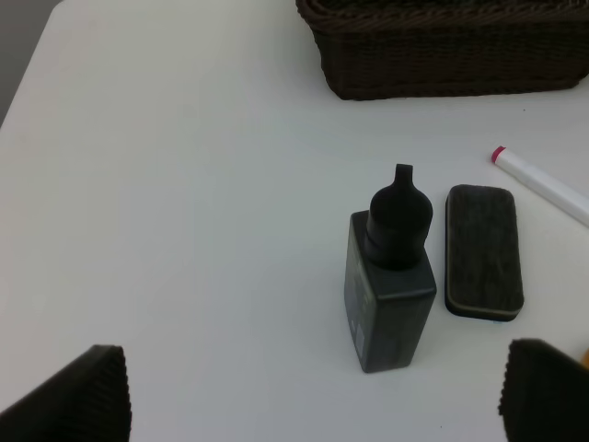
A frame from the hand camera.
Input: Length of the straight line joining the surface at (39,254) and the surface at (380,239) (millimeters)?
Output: About 288 millimeters.
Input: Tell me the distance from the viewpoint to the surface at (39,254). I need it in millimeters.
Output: About 442 millimeters.
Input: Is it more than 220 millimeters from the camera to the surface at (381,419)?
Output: Yes.
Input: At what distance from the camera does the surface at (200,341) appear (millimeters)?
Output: About 397 millimeters.
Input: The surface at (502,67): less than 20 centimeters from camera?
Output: No.
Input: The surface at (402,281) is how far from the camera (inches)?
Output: About 12 inches.
